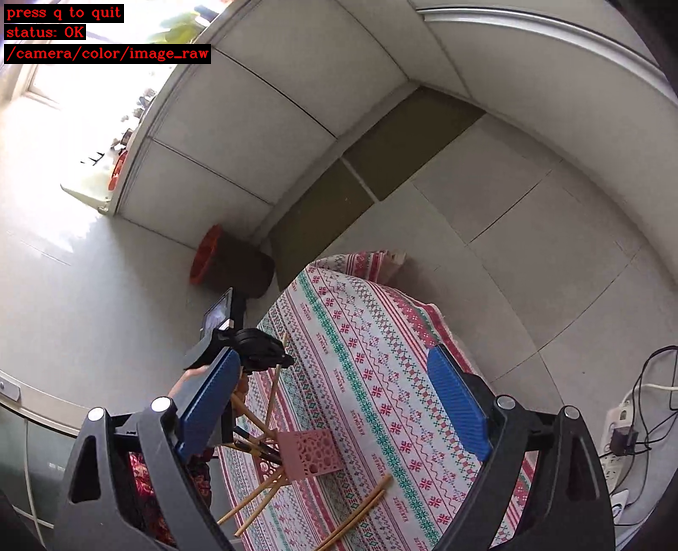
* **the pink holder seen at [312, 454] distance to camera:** 0.289 meters
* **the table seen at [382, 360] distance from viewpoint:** 0.327 meters
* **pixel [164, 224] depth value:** 0.956 meters
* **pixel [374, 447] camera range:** 0.285 meters
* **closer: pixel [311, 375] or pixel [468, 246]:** Pixel [311, 375]
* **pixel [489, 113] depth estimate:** 0.582 meters
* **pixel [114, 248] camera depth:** 0.745 meters
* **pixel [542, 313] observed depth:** 0.388 meters
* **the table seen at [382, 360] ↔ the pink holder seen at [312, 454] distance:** 0.159 meters
